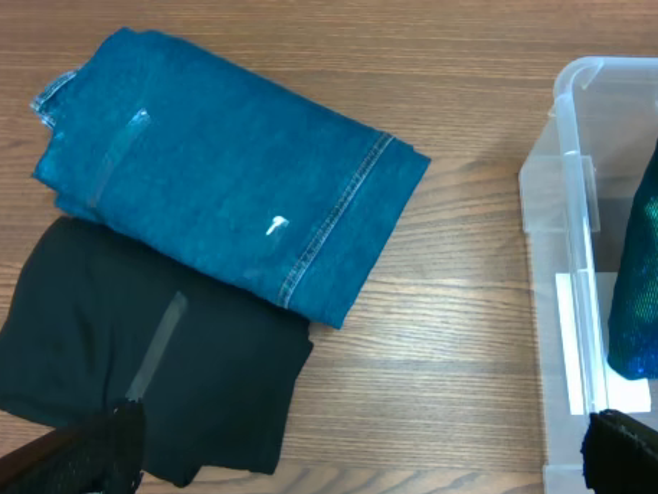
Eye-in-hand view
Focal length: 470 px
Quick check: is the blue denim cloth seen at (196, 157) within 20 cm of the fingertips on the gripper, as the crow flies? (Y/N) -> N
As seen in the frame, should the black cloth seen at (100, 285) be carried up or down to reach the blue denim cloth seen at (196, 157)? -> up
Would the black cloth seen at (100, 285) have to shift to the right or to the left to be centred horizontally in the shot? -> right
